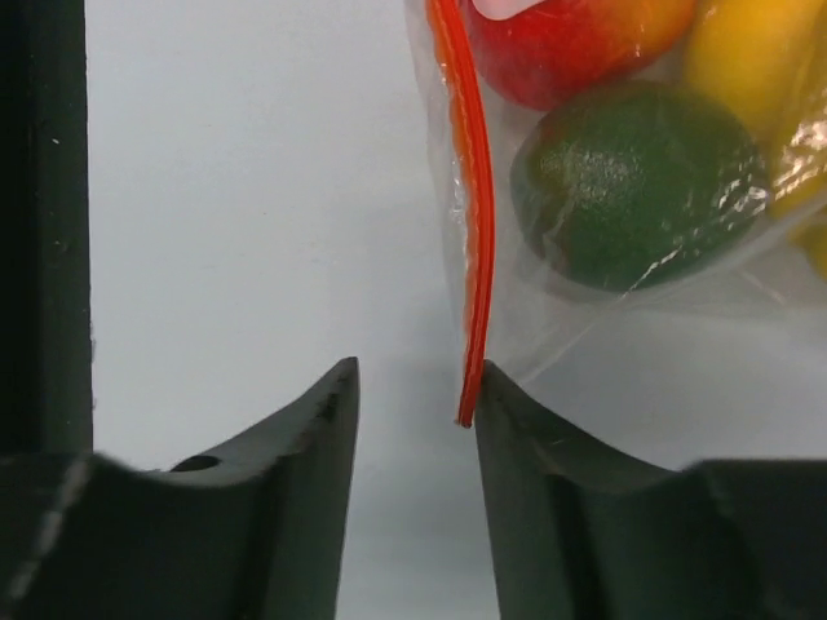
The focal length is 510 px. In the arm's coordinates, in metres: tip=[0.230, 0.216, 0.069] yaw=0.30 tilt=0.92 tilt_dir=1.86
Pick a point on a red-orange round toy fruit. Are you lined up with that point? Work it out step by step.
Red-orange round toy fruit: at (558, 48)
Spot straight below the gripper: (415, 359)
Error right in the picture ≈ 0.043 m
Error up in the picture ≈ 0.095 m
Picture right, in the arm's axes = (cos(yaw), sin(yaw)) = (cos(0.30), sin(0.30)) = (0.955, 0.296)
Picture up, in the arm's axes = (-sin(yaw), cos(yaw)) = (-0.296, 0.955)
Move = error right · picture right + error up · picture up = 0.043 · (0.955, 0.296) + 0.095 · (-0.296, 0.955) = (0.013, 0.103) m
New position = tip + move = (0.230, 0.216) + (0.013, 0.103) = (0.243, 0.319) m
Length of the move = √(0.013² + 0.103²) = 0.104 m
Lined up (within 0.02 m)? 0.104 ≥ 0.02, so no
